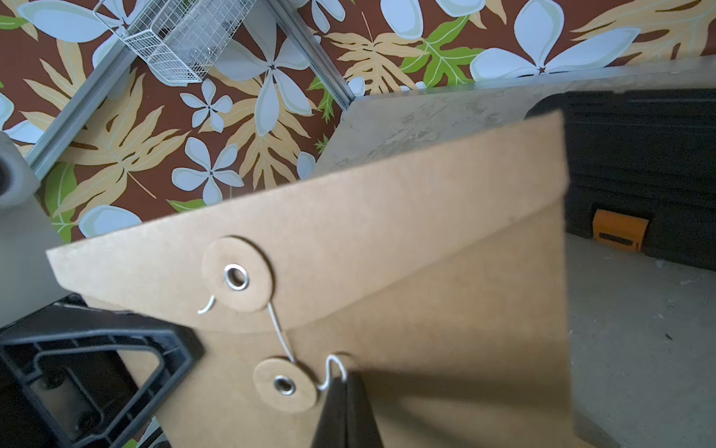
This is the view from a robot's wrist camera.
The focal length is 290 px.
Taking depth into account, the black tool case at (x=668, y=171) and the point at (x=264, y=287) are 358 mm apart.
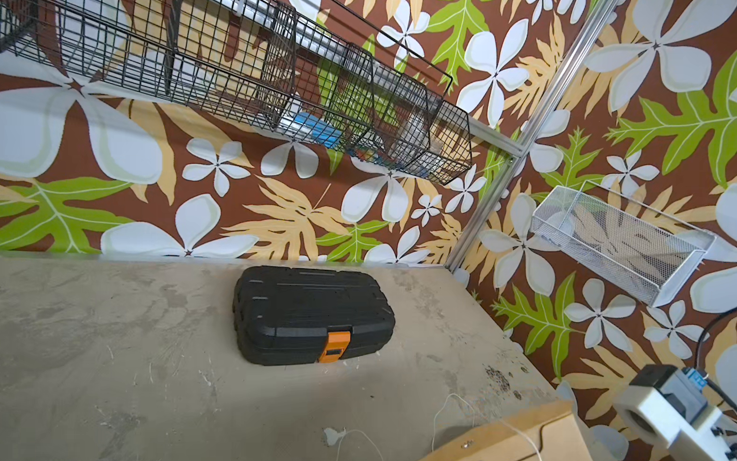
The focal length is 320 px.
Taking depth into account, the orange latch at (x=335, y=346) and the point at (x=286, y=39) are 398 mm apart.
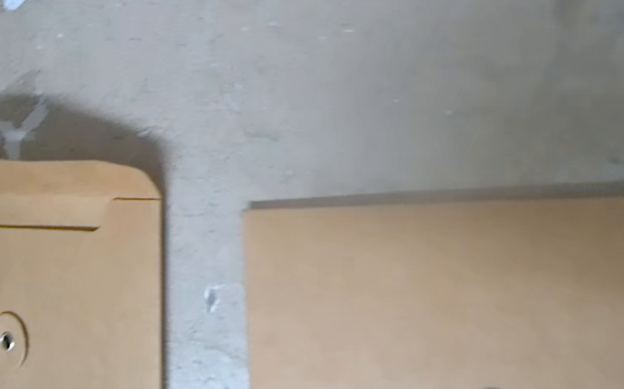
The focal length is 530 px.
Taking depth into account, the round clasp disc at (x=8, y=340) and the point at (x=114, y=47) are 141 mm apart.
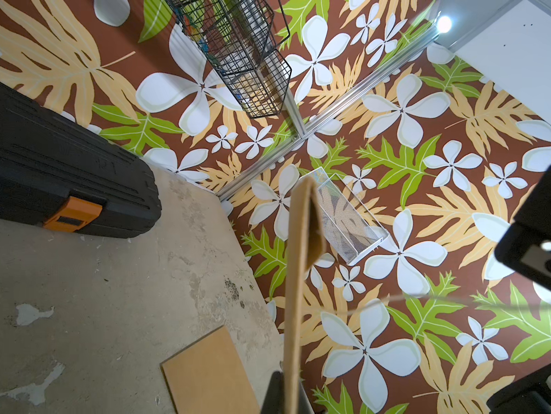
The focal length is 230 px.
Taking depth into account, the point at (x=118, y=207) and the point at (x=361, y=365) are 672 mm apart.
